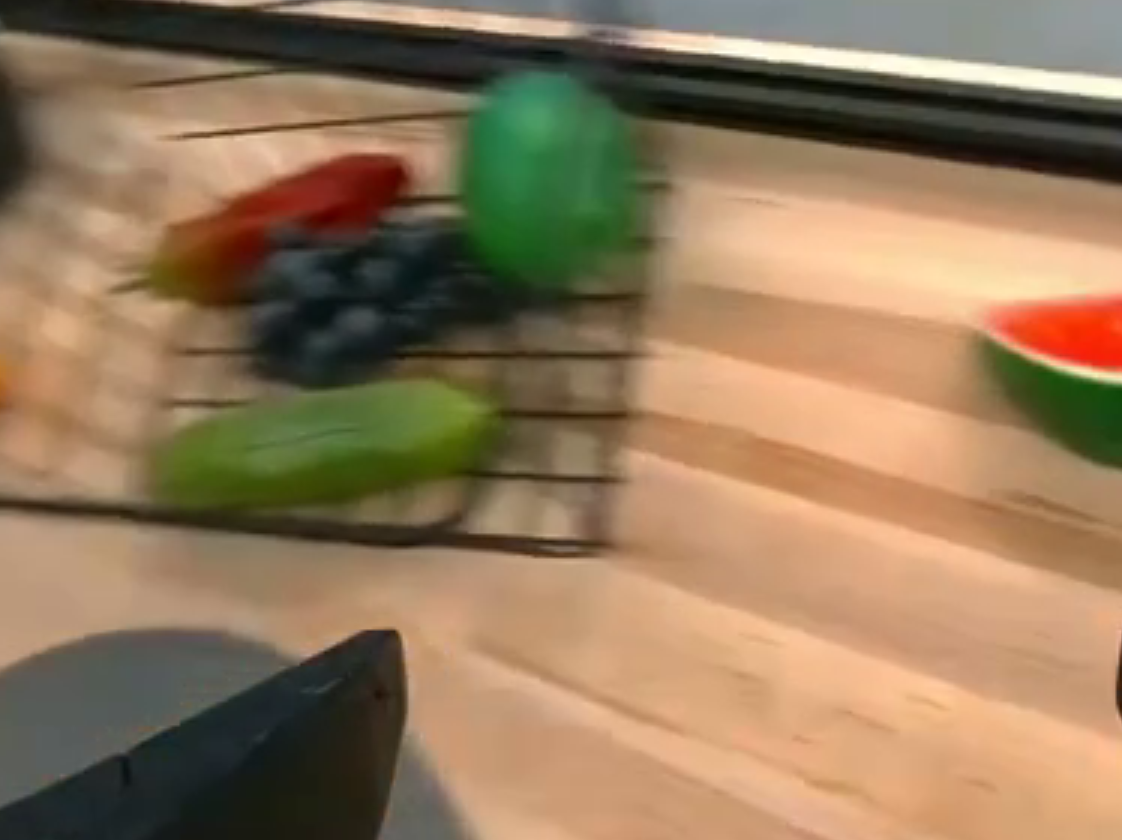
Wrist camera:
For the cucumber seen at (331, 448), the width is 1.7 in.
